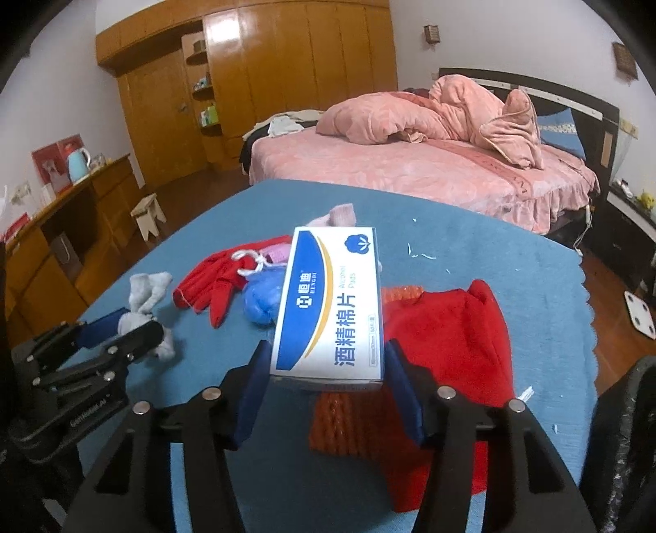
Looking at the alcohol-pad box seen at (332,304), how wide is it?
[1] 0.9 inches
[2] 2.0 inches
2
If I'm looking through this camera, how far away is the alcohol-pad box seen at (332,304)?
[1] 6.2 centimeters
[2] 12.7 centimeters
2
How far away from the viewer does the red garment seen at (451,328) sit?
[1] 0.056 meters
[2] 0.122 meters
2
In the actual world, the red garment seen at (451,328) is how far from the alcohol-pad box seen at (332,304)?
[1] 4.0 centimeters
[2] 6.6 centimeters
2
